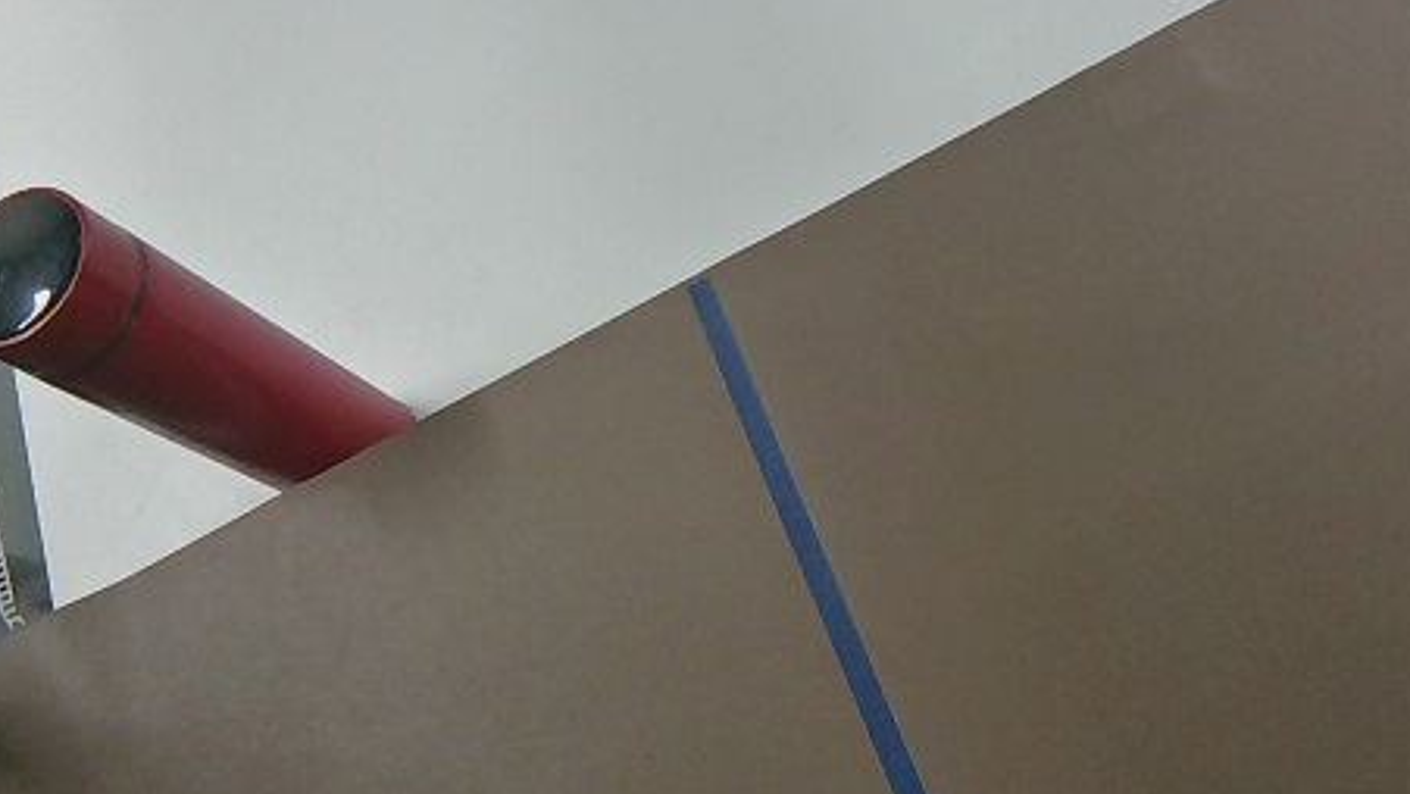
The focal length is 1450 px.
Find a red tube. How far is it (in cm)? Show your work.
Position in the image: (57, 295)
Endpoints: (132, 421), (214, 288)
Size in pixels = sqrt((214 - 132)^2 + (421 - 288)^2) = 156 px
Actual size: about 6.0 cm
Depth = focal length * actual size / size in pixels = 1450 * 6.0 / 156 = 55.8 cm
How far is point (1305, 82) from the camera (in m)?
0.535
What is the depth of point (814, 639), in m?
0.516
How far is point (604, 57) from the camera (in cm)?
76.1
